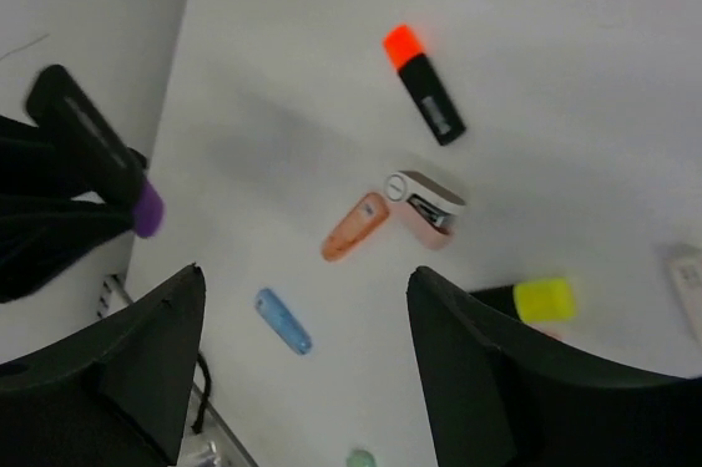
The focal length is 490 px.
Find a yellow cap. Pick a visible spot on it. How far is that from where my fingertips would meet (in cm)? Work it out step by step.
Where the fingertips would meet: pixel (306, 274), depth ≈ 14.9 cm
Yellow cap: pixel (544, 299), depth ≈ 31.9 cm
Forward = object depth - fingertip depth = 31.9 - 14.9 = 17.0 cm
Right of the fingertips ≈ 15.2 cm
Down from the fingertips ≈ 4.2 cm
Straight-line distance = sqrt(forward^2 + right^2 + down^2) = sqrt(17.0^2 + 15.2^2 + 4.2^2) = 23.2 cm
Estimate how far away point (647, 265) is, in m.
0.291
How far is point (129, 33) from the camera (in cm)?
70.1
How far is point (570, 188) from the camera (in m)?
0.321
